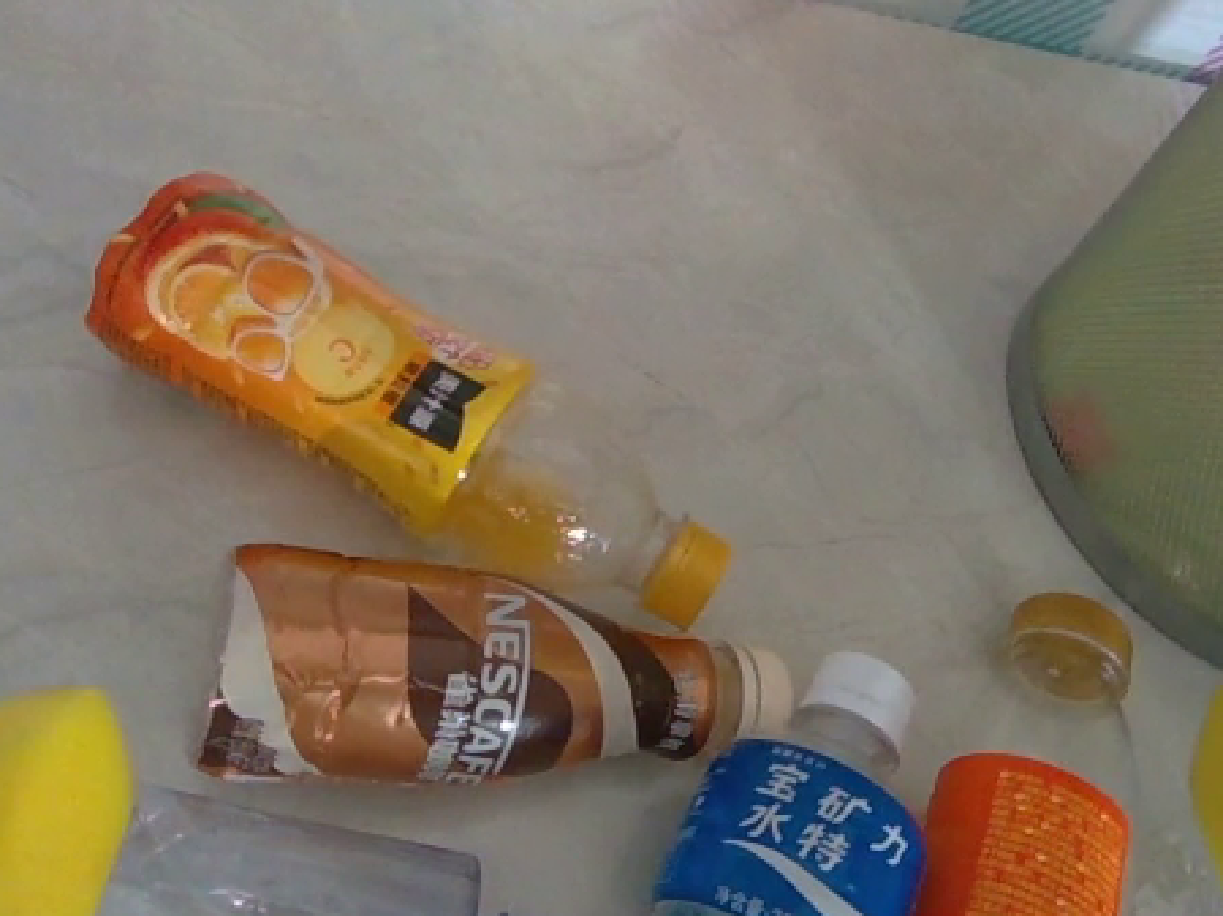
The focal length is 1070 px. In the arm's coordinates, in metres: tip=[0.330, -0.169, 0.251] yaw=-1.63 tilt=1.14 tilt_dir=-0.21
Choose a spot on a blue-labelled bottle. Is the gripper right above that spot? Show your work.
Blue-labelled bottle: pixel (789, 879)
Going straight down, the gripper lands: below the image
Error right in the image ≈ 0.090 m
Error up in the image ≈ 0.025 m
Image right, in the arm's axes = (cos(yaw), sin(yaw)) = (cos(-1.63), sin(-1.63)) = (-0.059, -0.998)
Image up, in the arm's axes = (-sin(yaw), cos(yaw)) = (0.998, -0.059)
Move = error right * image right + error up * image up = 0.090 * (-0.059, -0.998) + 0.025 * (0.998, -0.059) = (0.020, -0.091) m
Goal = tip + move = (0.330, -0.169) + (0.020, -0.091) = (0.350, -0.260) m
Length of the move = sqrt(0.020^2 + (-0.091)^2) = 0.093 m
Lined up (within 0.02 m)? 0.093 >= 0.02, so no
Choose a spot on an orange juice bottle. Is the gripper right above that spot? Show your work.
Orange juice bottle: pixel (226, 303)
Going straight down, the gripper lands: below the image
Error right in the image ≈ -0.072 m
Error up in the image ≈ 0.167 m
Image right, in the arm's axes = (cos(yaw), sin(yaw)) = (cos(-1.63), sin(-1.63)) = (-0.059, -0.998)
Image up, in the arm's axes = (-sin(yaw), cos(yaw)) = (0.998, -0.059)
Move = error right * image right + error up * image up = -0.072 * (-0.059, -0.998) + 0.167 * (0.998, -0.059) = (0.171, 0.062) m
Goal = tip + move = (0.330, -0.169) + (0.171, 0.062) = (0.501, -0.107) m
Length of the move = sqrt(0.171^2 + 0.062^2) = 0.182 m
Lined up (within 0.02 m)? 0.182 >= 0.02, so no
